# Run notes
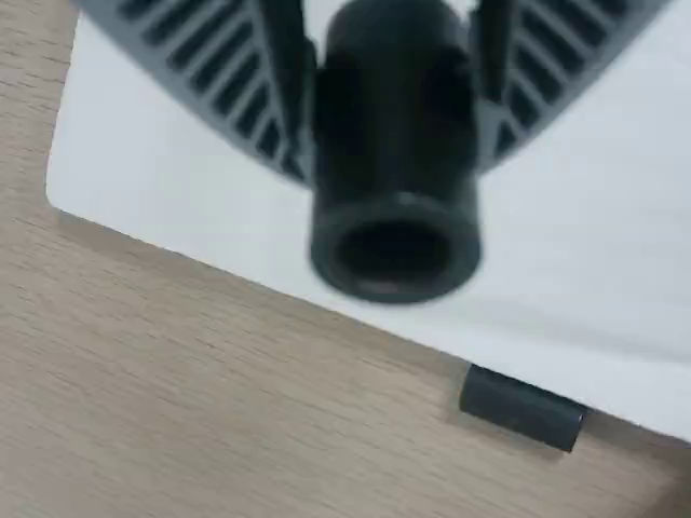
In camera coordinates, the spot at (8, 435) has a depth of 24.0 centimetres.
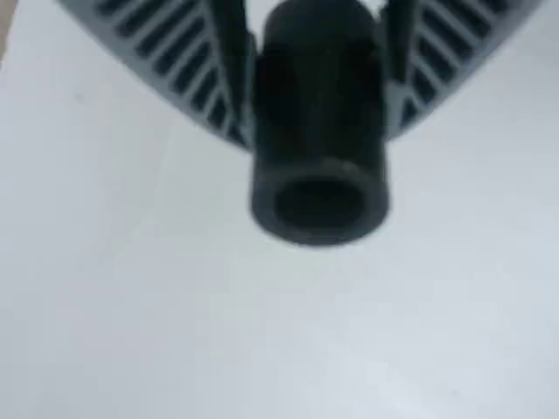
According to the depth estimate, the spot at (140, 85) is 30.0 centimetres from the camera.
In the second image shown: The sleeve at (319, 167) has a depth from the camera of 7.3 centimetres.
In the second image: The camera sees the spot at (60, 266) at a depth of 26.0 centimetres.
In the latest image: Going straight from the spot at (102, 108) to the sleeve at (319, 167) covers 26.9 centimetres.
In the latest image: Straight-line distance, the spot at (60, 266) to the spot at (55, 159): 7.6 centimetres.
